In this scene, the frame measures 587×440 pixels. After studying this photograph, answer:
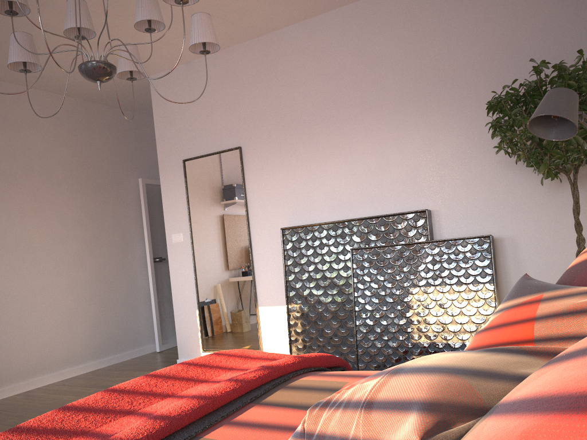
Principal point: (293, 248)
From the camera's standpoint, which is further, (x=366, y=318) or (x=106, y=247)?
(x=106, y=247)

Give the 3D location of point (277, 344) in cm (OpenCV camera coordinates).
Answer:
(-14, 85, 446)

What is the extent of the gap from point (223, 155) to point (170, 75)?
103 centimetres

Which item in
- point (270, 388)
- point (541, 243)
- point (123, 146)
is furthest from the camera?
point (123, 146)

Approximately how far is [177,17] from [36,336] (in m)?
3.19

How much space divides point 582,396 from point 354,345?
3.59m

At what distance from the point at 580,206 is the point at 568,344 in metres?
2.42

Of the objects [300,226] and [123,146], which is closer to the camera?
[300,226]

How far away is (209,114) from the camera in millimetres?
4704

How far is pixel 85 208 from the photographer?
5.46m

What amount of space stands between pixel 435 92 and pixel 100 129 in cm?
381

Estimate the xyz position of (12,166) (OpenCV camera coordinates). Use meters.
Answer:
(-2.65, -0.77, 4.80)

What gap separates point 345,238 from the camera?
13.1 ft

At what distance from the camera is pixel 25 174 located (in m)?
4.90

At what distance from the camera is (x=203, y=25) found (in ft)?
8.45

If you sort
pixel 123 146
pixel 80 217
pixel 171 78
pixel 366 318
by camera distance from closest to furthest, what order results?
1. pixel 366 318
2. pixel 171 78
3. pixel 80 217
4. pixel 123 146

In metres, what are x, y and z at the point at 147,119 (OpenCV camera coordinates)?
(-1.83, -1.61, 6.35)

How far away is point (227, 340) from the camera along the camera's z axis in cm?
471

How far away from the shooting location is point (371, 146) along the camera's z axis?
3932mm

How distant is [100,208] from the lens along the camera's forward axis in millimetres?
5617

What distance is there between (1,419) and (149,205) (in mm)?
2926

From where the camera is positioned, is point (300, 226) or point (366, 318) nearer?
point (366, 318)

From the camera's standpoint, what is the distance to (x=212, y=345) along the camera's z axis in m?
4.81
